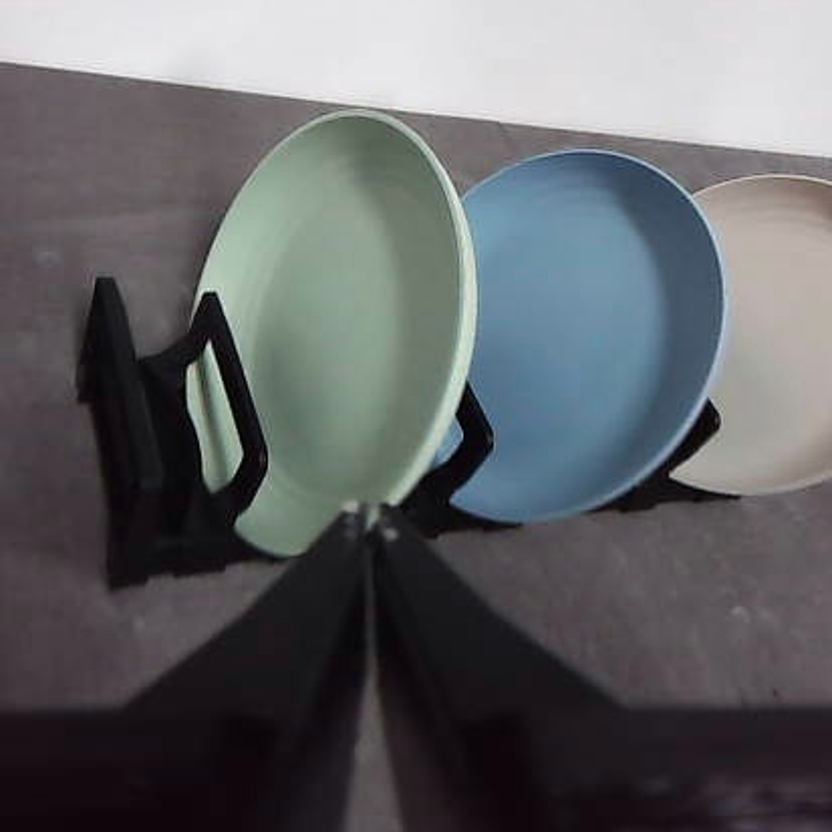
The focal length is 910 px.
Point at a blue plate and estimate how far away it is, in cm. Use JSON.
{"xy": [603, 289], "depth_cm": 47.4}
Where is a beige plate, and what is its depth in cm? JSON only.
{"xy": [830, 339], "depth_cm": 53.7}
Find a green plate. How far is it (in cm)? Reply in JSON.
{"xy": [339, 268], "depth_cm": 43.3}
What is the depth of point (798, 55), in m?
0.894
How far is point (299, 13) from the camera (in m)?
0.699
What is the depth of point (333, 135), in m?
0.427
